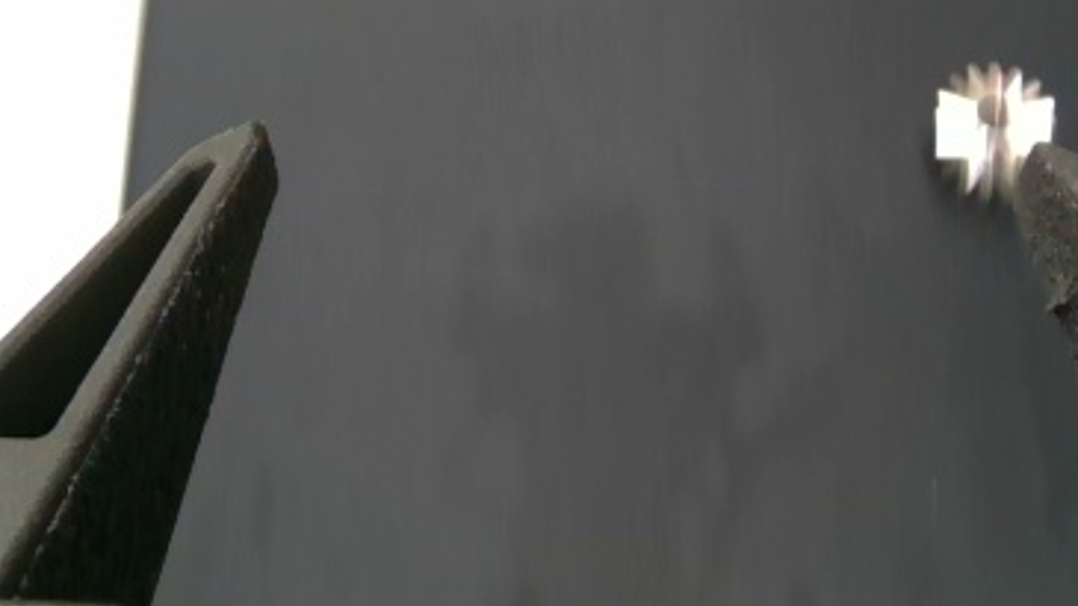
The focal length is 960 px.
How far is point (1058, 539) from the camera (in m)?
0.368
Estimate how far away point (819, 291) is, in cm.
42.1
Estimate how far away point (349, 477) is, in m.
0.408
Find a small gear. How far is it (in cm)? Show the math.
Location: (990, 104)
Edges: (995, 63), (995, 196)
Span in pixels = 196 - 63 = 133 px
True span ≈ 5.9 cm
Distance = focal length · true span / span in pixels = 960 · 5.9 / 133 = 42.6 cm
